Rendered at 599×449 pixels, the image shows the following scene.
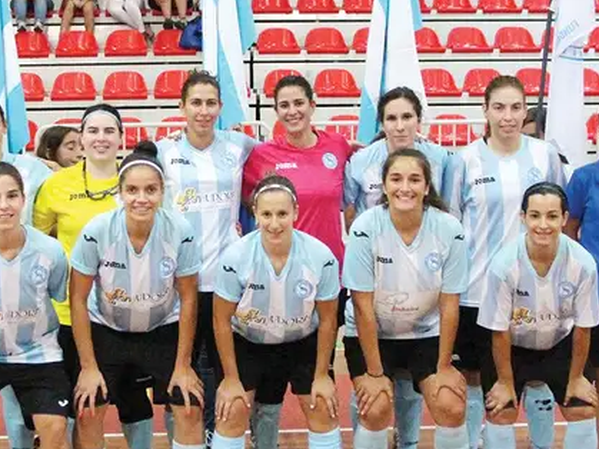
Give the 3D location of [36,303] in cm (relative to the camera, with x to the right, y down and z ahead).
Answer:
(-105, 32, 446)

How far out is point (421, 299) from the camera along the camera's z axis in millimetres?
4606

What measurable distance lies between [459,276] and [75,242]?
1660 mm

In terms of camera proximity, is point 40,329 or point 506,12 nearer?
point 40,329

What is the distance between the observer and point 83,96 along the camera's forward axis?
13.8 m

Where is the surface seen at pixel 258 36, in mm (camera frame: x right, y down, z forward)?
(-545, -2454, 14837)

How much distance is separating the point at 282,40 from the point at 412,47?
335 inches

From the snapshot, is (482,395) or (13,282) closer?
(13,282)

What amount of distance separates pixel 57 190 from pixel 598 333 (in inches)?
96.7

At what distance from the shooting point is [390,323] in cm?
467

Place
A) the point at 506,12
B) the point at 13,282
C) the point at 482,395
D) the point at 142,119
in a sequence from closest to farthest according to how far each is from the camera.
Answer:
1. the point at 13,282
2. the point at 482,395
3. the point at 142,119
4. the point at 506,12

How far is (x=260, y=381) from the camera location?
15.5 feet

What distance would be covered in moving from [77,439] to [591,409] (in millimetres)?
2095

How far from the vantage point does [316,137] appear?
17.1ft

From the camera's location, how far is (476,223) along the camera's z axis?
5067 millimetres

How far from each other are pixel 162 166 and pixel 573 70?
234 cm

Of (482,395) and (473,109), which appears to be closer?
(482,395)

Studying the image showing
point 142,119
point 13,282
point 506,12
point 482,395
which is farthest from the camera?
point 506,12

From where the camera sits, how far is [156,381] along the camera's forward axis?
183 inches

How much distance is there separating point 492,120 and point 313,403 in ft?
4.96

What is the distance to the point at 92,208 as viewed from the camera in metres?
4.91

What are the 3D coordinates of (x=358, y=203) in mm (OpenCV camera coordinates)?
(273, -96, 5282)

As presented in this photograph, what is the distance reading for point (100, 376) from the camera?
451 cm
